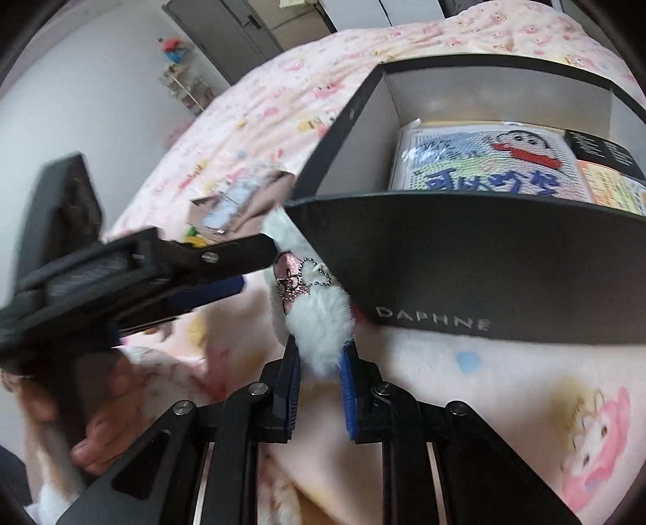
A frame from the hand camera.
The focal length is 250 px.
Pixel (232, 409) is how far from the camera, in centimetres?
Around 6.6 centimetres.
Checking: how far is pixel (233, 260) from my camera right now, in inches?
Its depth is about 4.3 inches.
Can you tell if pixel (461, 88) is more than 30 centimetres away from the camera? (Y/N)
N
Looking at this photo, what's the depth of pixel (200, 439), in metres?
I'd estimate 0.061 metres.
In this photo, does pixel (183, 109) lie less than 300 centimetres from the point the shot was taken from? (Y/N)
Y
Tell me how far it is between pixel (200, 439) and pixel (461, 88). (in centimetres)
Close to 32.7 centimetres.
